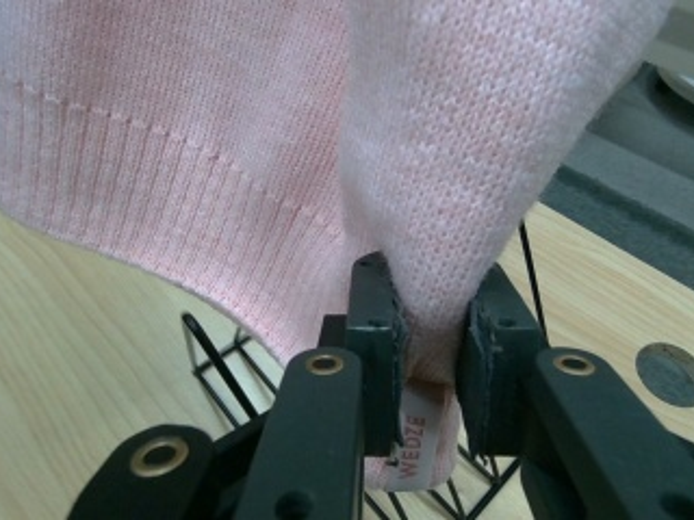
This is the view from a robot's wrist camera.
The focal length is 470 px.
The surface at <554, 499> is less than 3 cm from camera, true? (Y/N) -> N.
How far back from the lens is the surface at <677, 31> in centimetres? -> It's 103.0 cm away.
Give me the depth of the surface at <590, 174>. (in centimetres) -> I'd say 130.6 cm.
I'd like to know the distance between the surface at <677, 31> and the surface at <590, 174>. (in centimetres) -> That's roughly 40.2 cm.
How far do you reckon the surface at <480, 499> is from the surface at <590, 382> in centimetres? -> Estimated: 24.6 cm.
